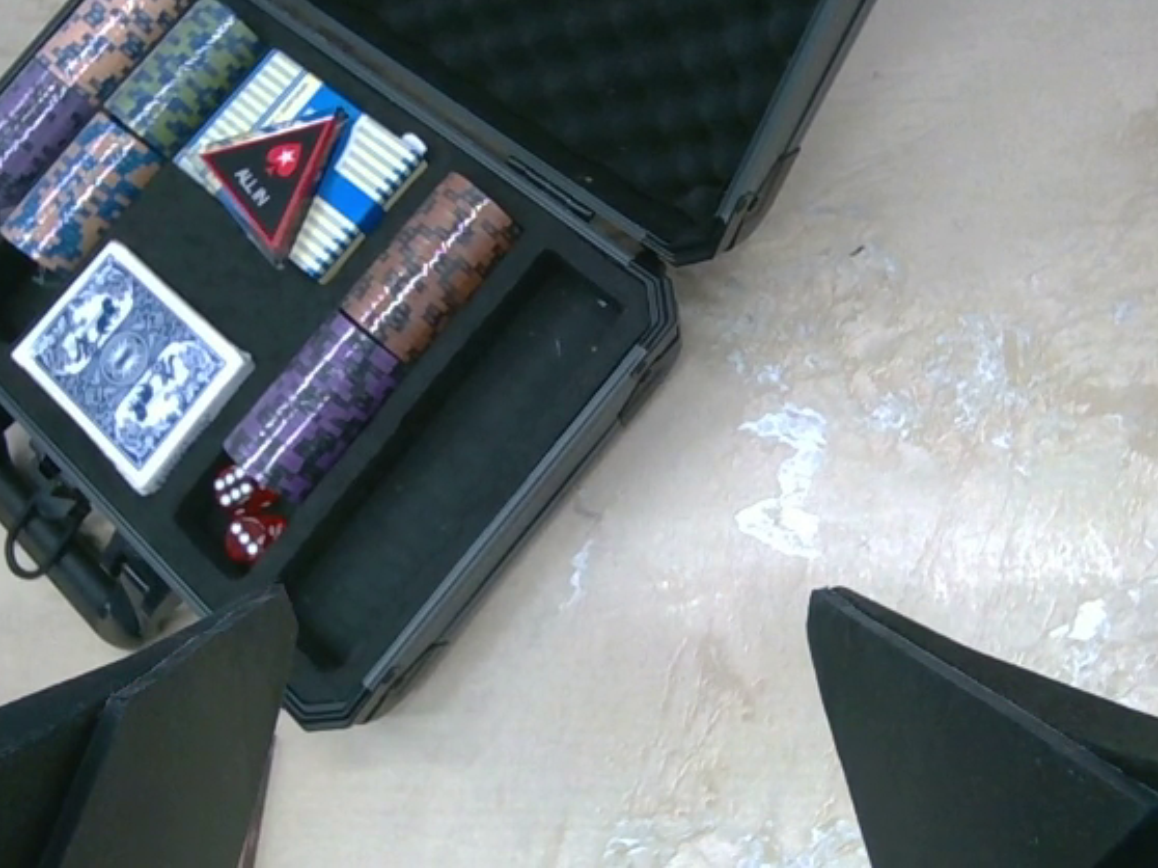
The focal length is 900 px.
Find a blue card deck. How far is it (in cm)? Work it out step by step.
Location: (142, 370)
Edge pixels: (80, 424), (185, 304)
Span in the image = √((185 − 80)² + (424 − 304)²) = 159 px
True span ≈ 6.5 cm
Depth = focal length × true span / span in the image = 900 × 6.5 / 159 = 36.8 cm
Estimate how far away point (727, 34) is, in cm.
30.4
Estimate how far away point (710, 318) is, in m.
0.379
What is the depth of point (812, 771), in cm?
33.0
